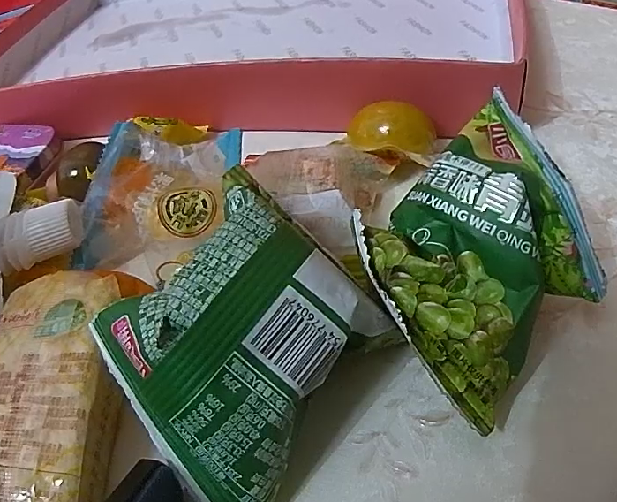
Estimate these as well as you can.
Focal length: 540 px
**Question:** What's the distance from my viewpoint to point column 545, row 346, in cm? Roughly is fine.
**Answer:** 12 cm

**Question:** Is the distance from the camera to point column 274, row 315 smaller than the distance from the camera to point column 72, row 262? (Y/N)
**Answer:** Y

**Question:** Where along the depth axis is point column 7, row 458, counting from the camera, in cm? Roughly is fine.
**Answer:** 10 cm

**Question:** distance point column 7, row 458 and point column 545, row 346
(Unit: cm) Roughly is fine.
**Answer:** 13 cm

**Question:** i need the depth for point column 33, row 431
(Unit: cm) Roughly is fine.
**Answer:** 11 cm

